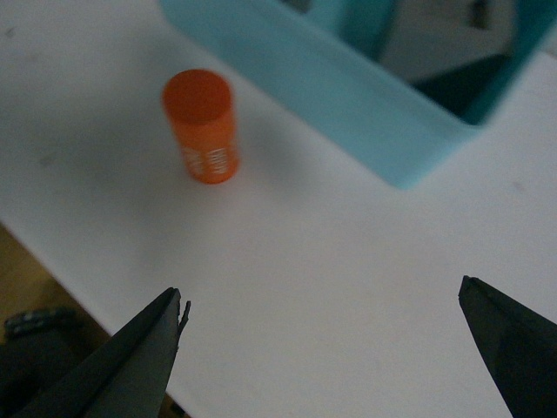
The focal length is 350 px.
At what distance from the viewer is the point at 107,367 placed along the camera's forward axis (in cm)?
6.9

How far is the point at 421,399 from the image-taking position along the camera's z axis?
0.24 meters

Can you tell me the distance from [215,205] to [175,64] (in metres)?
0.15

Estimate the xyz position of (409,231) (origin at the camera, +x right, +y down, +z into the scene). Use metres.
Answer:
(0.109, 0.015, 0.288)

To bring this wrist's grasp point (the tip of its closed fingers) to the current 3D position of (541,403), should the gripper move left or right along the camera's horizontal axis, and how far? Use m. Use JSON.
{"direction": "right", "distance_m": 0.049}

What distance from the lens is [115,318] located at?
246 mm

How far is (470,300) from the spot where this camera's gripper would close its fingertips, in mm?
46

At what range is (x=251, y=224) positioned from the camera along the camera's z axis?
281 mm

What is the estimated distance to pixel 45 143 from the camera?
0.951 feet

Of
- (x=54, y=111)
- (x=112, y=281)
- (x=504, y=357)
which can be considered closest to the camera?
(x=504, y=357)

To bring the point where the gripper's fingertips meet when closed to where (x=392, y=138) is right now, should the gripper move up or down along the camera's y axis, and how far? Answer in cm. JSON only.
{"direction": "up", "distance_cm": 7.4}

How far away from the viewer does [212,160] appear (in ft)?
0.83

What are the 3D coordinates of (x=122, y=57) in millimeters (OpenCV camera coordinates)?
(-151, -150, 331)

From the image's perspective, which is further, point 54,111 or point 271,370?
point 54,111

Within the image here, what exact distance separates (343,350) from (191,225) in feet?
0.49

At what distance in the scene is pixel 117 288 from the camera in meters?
0.25

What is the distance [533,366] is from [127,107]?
329 mm

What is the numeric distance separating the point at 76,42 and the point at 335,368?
0.38 m

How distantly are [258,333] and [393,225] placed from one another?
14.0cm

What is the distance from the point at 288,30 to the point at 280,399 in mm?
247

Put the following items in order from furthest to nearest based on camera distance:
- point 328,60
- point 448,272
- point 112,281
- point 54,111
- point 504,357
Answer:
point 54,111, point 448,272, point 112,281, point 328,60, point 504,357

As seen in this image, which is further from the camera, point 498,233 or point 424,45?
point 498,233

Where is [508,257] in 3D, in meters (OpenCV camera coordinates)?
(0.191, 0.037, 0.285)

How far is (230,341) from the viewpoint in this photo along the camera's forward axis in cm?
24.5

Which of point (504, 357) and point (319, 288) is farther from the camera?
point (319, 288)

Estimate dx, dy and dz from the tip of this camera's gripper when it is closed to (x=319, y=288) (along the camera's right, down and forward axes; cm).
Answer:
(2.3, 3.5, 16.4)

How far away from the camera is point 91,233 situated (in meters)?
0.27
